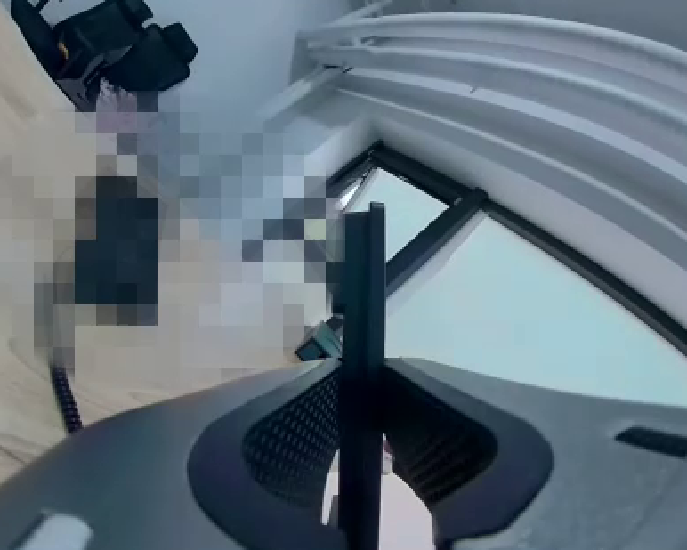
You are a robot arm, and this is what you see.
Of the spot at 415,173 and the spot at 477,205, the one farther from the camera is the spot at 415,173.
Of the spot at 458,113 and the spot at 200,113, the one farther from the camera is the spot at 200,113.
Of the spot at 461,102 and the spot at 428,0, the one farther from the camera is the spot at 428,0.
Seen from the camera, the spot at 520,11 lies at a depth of 1.20 metres.
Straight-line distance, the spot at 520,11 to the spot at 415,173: 1.65 metres.
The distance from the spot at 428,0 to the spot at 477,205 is 2.15 metres.
